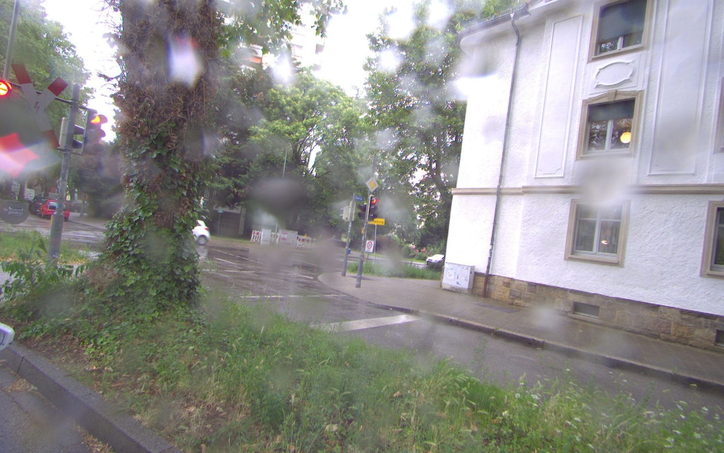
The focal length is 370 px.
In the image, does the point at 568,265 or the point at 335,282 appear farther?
the point at 335,282

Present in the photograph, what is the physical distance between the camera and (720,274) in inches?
349

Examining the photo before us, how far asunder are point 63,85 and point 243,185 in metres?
26.0

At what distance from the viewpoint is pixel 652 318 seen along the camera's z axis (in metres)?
9.71

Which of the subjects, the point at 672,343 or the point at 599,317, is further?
the point at 599,317

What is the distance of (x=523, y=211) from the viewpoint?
41.4ft

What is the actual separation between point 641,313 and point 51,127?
13900 mm

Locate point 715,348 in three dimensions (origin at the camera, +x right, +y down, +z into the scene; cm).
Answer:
(832, 253, 879)

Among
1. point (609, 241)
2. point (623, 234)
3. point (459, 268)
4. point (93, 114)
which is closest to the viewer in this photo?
point (93, 114)

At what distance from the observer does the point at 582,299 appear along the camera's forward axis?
1095 centimetres

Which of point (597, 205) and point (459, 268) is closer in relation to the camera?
point (597, 205)

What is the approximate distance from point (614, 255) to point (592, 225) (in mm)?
1199

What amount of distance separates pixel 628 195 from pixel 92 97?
511 inches

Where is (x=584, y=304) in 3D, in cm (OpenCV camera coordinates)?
(655, 193, 1102)

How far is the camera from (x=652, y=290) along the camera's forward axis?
9.85 m

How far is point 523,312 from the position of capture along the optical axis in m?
11.3

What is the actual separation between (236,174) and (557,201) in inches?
1147

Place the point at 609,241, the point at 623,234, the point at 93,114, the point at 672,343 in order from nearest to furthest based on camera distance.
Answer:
the point at 93,114, the point at 672,343, the point at 623,234, the point at 609,241

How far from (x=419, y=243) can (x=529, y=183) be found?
2263 inches

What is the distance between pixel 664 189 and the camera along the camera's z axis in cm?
979

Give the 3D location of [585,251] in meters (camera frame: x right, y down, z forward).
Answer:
(6.89, 0.43, 11.54)

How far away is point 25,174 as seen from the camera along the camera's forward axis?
2494 inches

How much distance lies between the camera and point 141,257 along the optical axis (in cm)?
412
